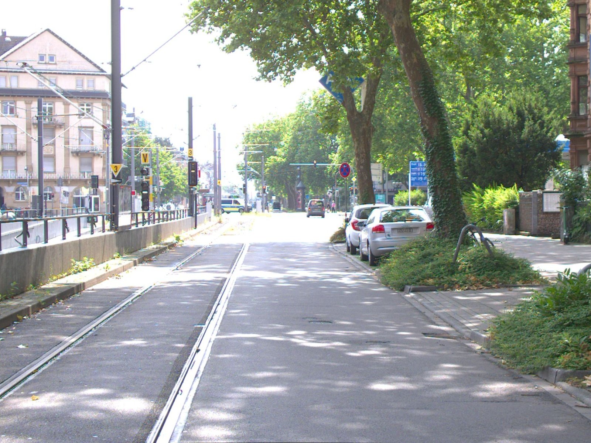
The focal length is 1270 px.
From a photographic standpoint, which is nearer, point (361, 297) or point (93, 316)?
point (93, 316)

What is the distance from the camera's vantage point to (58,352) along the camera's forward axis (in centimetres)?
1297

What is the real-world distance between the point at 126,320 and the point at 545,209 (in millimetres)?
34076

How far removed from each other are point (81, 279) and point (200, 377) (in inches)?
471

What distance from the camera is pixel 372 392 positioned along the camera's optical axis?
33.9 feet

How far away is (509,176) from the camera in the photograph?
192ft

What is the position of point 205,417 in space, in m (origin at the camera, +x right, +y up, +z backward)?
(-0.64, -1.39, -8.99)

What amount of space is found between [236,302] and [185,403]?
9736 mm

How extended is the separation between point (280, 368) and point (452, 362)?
186cm

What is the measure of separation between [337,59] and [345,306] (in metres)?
33.4

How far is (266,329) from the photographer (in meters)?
15.4

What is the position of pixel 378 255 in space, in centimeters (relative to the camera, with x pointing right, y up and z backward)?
(205, -82, -3115)

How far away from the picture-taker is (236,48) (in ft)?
173

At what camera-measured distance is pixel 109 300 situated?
20.0 meters

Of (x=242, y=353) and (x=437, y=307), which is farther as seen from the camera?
(x=437, y=307)

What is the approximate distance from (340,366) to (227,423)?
3230 millimetres

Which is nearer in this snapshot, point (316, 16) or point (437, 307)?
point (437, 307)

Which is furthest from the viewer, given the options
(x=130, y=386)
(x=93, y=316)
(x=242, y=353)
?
(x=93, y=316)

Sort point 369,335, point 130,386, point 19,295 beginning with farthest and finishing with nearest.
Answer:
1. point 19,295
2. point 369,335
3. point 130,386

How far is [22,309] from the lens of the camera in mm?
16558

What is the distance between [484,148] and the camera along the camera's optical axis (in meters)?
59.8

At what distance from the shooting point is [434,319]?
17.5 metres

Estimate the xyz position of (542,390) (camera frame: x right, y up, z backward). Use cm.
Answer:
(205, -140, -1055)
